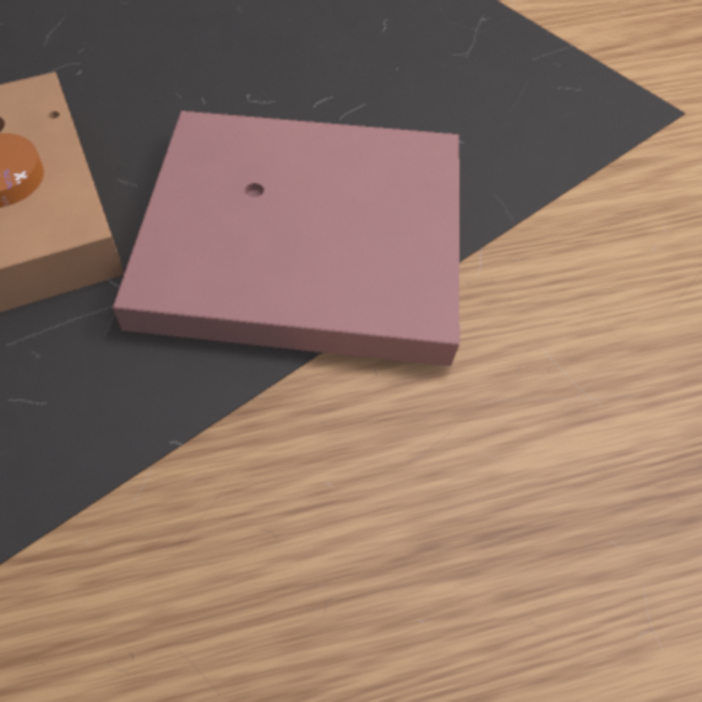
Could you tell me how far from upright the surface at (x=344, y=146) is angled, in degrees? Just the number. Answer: 90
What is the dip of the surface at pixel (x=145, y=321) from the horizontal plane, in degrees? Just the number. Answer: 90
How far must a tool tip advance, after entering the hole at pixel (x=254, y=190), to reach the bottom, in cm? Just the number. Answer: 0.5
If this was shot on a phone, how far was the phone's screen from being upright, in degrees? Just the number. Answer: 58
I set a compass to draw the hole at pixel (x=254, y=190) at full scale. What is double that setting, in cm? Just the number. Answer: 1.0
